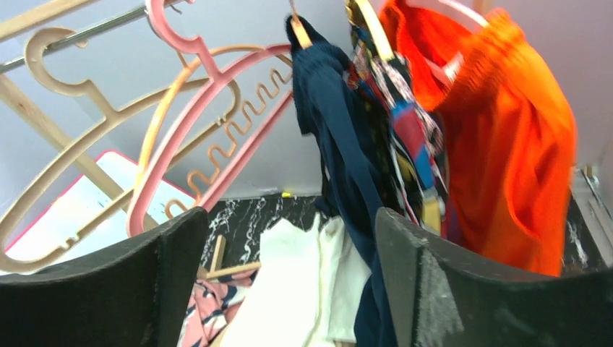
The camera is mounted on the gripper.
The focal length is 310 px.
What is the distance that the fingertips are from the shorts at 340,144? Report lengths in mm. -> Close to 151 millimetres.
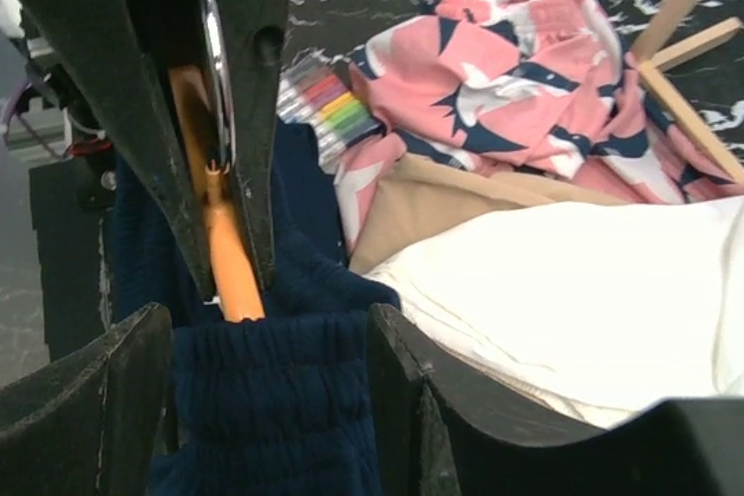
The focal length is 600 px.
What is the distance that the fingertips are from the pink patterned garment at 499,57? Report lengths in mm. -> Close to 442 millimetres.
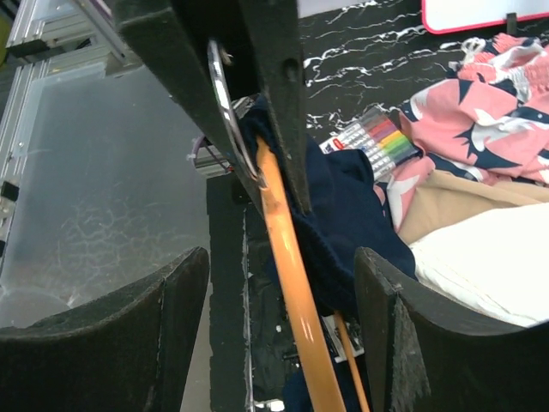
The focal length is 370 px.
What is the distance that the fingertips are from the bar at 291,283? Report lengths in mm. -> Close to 13 millimetres.
